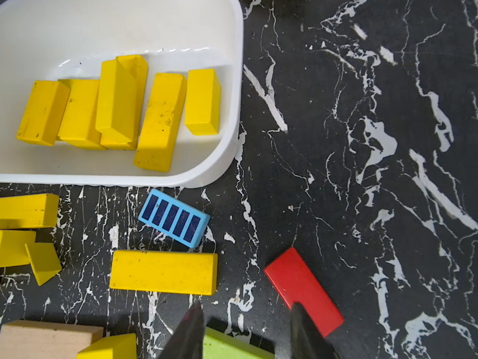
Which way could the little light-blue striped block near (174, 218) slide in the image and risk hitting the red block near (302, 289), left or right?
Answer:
right
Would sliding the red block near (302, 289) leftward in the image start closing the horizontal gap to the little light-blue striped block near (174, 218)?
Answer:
yes
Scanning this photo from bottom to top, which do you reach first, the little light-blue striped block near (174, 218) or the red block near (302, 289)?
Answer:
the red block
